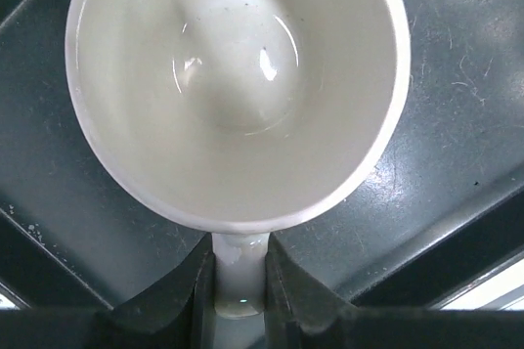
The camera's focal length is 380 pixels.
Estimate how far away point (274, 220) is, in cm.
10.4
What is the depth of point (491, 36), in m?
0.163
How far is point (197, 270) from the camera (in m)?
0.102
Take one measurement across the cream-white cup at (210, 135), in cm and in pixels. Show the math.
Actual span ≈ 7.8 cm
Edges: (85, 135), (391, 135)
Span in pixels = 391 − 85 = 306 px
